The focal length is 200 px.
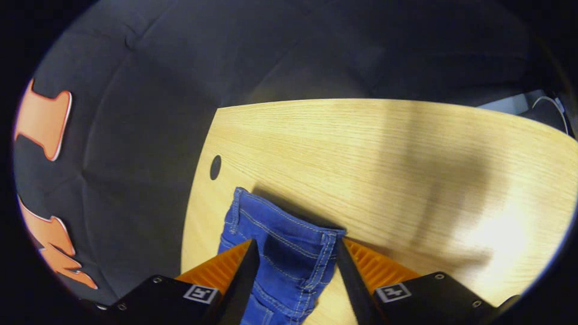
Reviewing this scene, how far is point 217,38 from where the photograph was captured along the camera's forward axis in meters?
0.320

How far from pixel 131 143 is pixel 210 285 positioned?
0.368 m

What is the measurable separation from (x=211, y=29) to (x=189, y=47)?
0.216 ft

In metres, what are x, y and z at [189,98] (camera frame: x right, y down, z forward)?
(-0.221, -0.160, 0.361)

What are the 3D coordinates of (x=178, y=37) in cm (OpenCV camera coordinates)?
(-24.2, -30.5, 27.2)

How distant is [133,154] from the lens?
0.295m

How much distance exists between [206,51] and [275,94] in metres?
0.216

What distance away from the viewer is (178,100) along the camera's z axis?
341 mm

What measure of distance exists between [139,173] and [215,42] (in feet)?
1.201

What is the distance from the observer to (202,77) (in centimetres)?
36.4

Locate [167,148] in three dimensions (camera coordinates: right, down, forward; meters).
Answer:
(-0.268, -0.034, 0.361)

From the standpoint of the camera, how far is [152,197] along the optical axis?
356mm

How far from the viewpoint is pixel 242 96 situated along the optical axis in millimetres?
461

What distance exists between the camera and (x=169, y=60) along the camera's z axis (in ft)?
0.941

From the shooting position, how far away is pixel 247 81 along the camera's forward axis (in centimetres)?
43.0

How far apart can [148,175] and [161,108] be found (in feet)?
0.543

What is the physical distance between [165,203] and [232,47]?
448 millimetres

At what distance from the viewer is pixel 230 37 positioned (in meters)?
0.322
